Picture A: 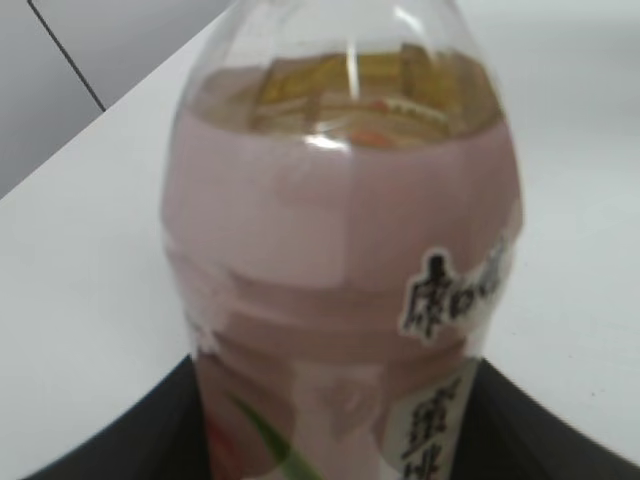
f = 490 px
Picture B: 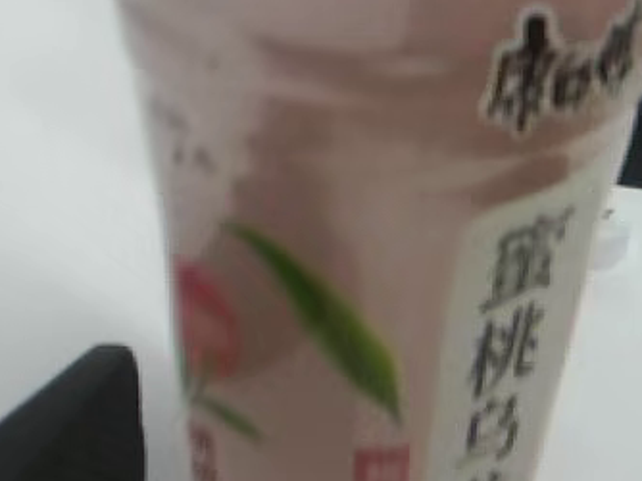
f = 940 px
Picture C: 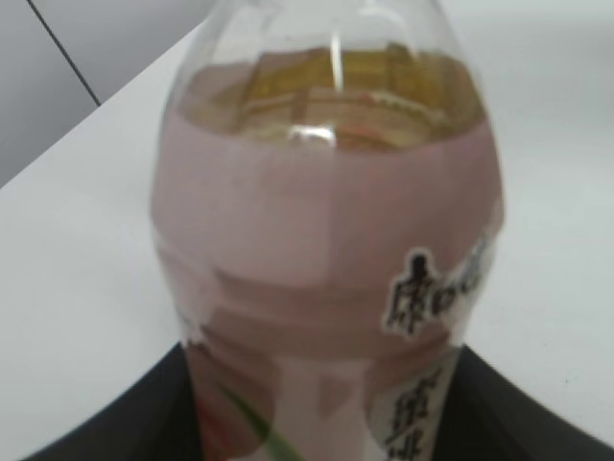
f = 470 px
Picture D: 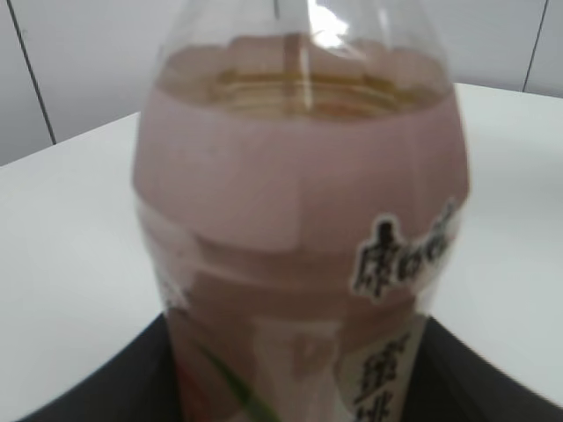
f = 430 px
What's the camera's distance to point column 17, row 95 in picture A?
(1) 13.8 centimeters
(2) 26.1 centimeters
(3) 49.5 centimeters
3
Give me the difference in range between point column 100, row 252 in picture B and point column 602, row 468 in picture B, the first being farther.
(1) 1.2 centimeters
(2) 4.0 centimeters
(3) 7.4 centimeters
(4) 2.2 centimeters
2
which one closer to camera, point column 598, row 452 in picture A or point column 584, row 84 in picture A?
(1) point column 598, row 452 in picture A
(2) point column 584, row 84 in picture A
1
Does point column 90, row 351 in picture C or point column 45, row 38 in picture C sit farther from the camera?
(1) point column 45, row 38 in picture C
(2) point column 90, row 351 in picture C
1
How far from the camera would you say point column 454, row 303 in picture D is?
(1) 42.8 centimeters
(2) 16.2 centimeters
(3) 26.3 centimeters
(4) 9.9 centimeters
3
